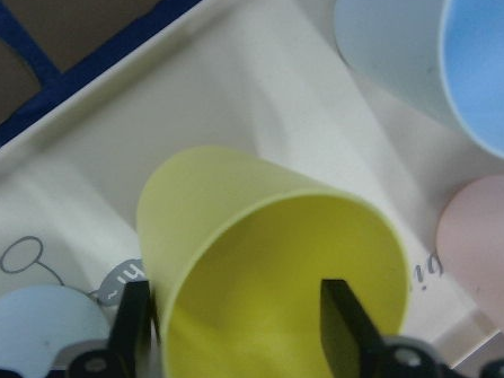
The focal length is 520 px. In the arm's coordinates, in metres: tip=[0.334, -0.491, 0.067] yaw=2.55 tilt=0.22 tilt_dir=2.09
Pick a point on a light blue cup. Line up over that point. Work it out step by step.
Light blue cup: pixel (443, 11)
Where the gripper would land: (208, 252)
Offset right in the picture ≈ 0.050 m
Offset up in the picture ≈ 0.088 m
Picture right, in the arm's axes = (cos(yaw), sin(yaw)) = (cos(2.55), sin(2.55)) = (-0.830, 0.558)
Picture up, in the arm's axes = (-sin(yaw), cos(yaw)) = (-0.558, -0.830)
Move = offset right × picture right + offset up × picture up = 0.050 × (-0.830, 0.558) + 0.088 × (-0.558, -0.830) = (-0.091, -0.045) m
Goal = tip + move = (0.334, -0.491) + (-0.091, -0.045) = (0.243, -0.536) m
Length of the move = √((-0.091)² + (-0.045)²) = 0.102 m
Already lined up (within 0.02 m)? 0.102 ≥ 0.02, so no
